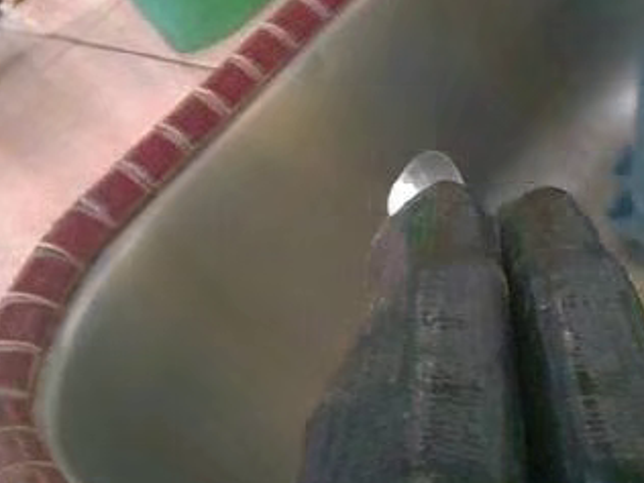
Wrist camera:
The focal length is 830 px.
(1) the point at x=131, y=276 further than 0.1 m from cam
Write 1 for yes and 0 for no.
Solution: 1
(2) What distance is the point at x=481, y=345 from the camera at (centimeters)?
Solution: 6.5 cm.
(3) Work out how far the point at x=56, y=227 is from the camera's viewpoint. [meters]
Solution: 0.295 m.
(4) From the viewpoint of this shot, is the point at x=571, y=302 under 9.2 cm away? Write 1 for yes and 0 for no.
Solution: 1
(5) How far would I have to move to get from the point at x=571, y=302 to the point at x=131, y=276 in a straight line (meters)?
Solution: 0.248 m.
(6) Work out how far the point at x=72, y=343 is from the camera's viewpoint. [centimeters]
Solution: 28.2 cm.
